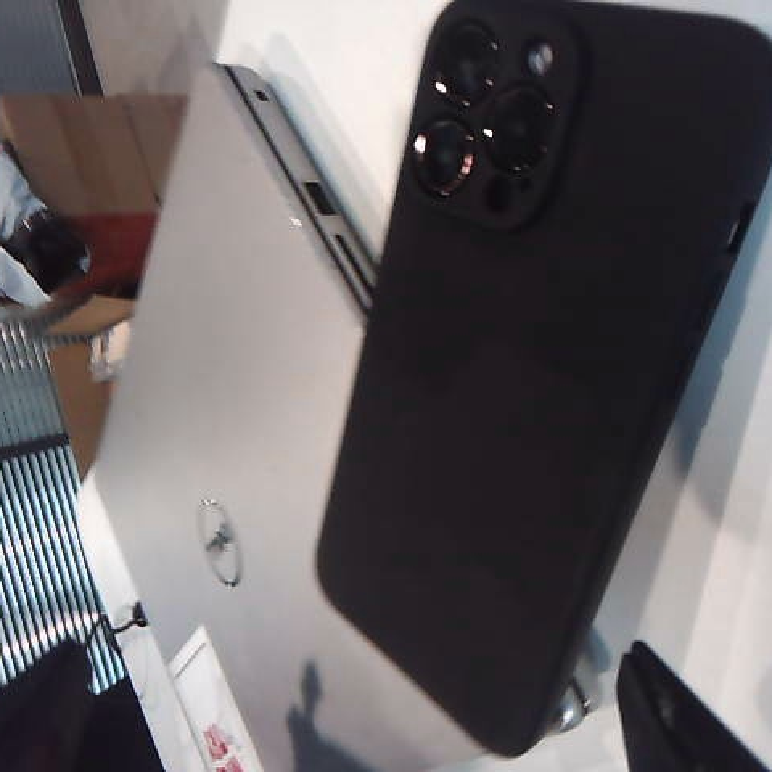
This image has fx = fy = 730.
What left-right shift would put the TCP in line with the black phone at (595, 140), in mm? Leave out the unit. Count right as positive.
40
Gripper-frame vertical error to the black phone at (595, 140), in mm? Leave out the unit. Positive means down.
-48
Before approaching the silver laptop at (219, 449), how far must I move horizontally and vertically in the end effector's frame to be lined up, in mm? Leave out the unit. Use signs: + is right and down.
-79, 96
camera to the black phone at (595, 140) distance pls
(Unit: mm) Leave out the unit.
142
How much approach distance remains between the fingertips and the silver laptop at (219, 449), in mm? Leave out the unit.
174
